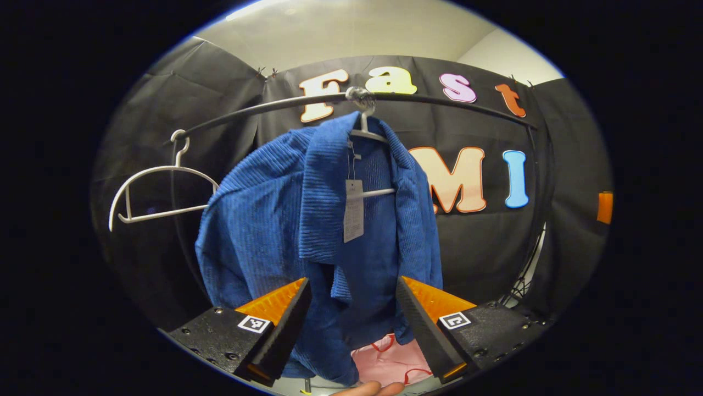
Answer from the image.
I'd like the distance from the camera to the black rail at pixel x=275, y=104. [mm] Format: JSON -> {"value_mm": 212}
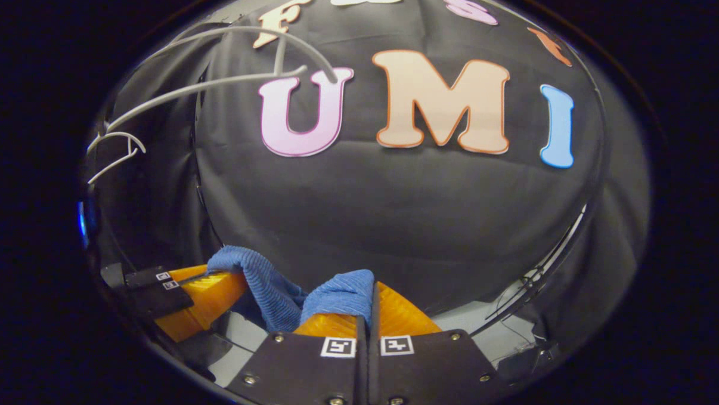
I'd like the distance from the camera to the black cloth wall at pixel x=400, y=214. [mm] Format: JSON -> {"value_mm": 499}
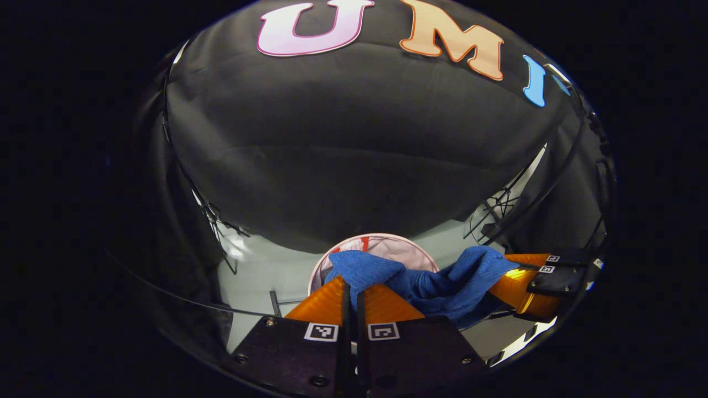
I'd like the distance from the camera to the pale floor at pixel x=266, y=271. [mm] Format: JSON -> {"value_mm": 788}
